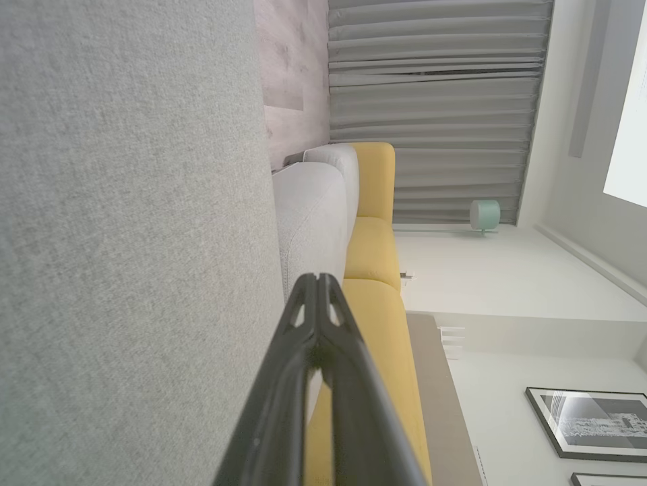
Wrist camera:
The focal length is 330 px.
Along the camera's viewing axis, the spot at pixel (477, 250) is 2980 mm out.
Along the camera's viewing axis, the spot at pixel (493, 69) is 3204 mm out.
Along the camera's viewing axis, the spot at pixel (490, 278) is 2424 mm out.
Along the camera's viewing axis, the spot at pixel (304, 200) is 886 mm out.
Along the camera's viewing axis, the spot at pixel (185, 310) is 207 mm out.
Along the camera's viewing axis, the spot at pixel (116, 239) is 153 mm out.
